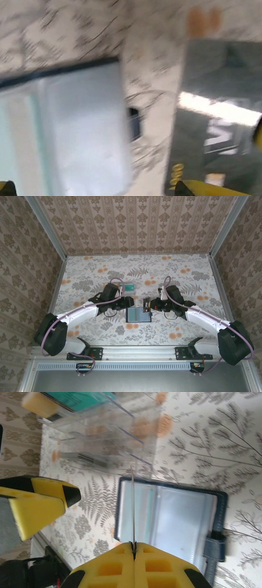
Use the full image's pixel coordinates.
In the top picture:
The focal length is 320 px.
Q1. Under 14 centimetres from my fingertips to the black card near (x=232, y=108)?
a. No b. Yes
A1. b.

